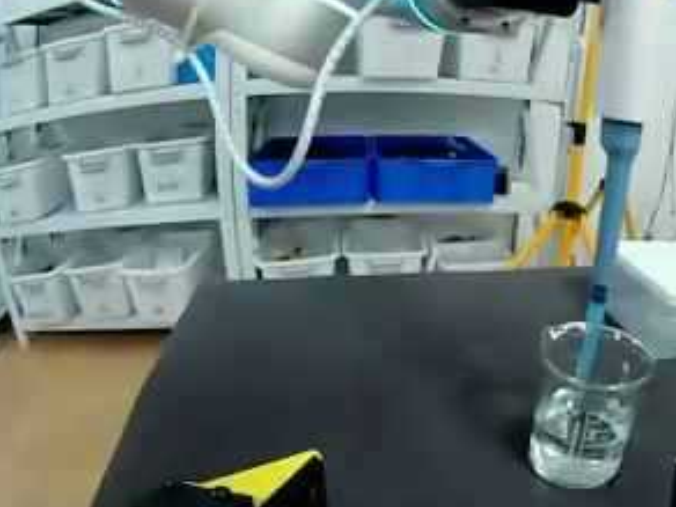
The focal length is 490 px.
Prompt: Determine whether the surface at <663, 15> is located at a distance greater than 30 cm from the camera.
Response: No.

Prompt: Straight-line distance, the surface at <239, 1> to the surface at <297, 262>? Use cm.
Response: 140.0 cm.

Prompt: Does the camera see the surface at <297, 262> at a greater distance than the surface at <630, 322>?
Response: Yes.

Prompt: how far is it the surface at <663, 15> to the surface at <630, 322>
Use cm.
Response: 31.1 cm.

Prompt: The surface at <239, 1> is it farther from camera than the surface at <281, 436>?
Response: Yes.

